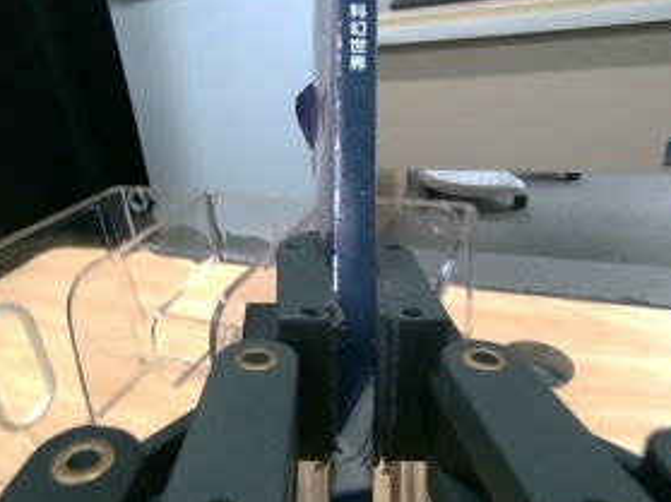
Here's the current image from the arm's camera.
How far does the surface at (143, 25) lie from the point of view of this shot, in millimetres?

1606 millimetres.

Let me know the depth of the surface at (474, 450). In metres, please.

0.066 metres.

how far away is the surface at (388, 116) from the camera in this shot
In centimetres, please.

150.7 centimetres.

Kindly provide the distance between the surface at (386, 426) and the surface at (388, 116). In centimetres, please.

148.8 centimetres.

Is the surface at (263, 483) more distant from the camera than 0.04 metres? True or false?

True.

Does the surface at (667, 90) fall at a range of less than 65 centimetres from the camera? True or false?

False.

